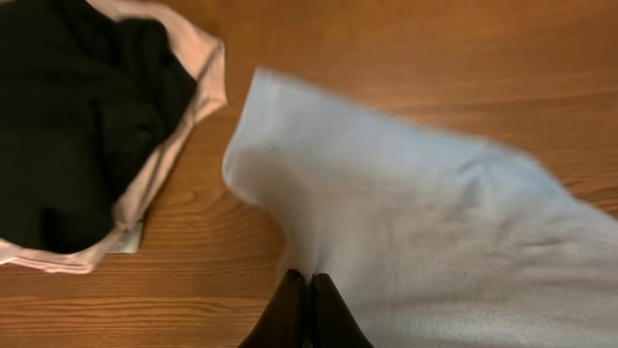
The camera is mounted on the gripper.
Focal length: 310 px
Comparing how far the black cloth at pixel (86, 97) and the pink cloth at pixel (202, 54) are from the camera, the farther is the pink cloth.
